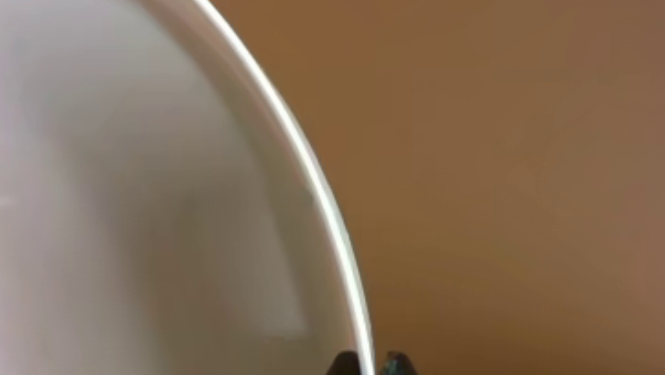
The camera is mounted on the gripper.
- the point at (x=320, y=150) distance from viewpoint: 57.0 centimetres
- closest to lens, the point at (x=26, y=249) or the point at (x=331, y=277): The point at (x=331, y=277)
- the point at (x=214, y=44) z-depth: 10.4 centimetres
- less depth (the point at (x=225, y=211) vs the point at (x=291, y=15)): The point at (x=225, y=211)
- the point at (x=26, y=249)–the point at (x=331, y=277) distance: 7.8 centimetres
